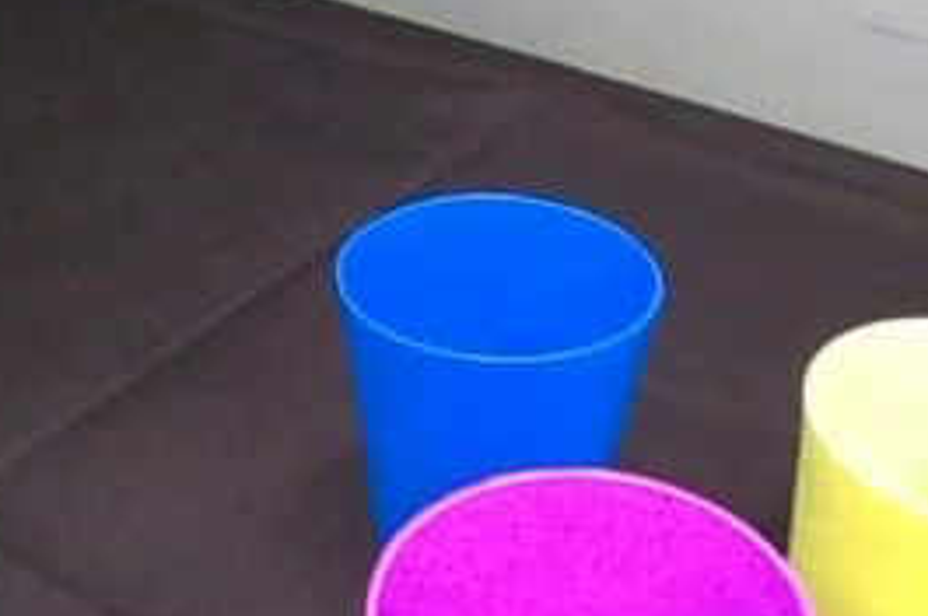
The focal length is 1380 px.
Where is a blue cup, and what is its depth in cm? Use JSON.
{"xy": [499, 309], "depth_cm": 30.8}
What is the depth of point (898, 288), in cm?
43.6
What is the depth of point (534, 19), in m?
0.870
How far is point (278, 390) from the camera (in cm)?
37.4
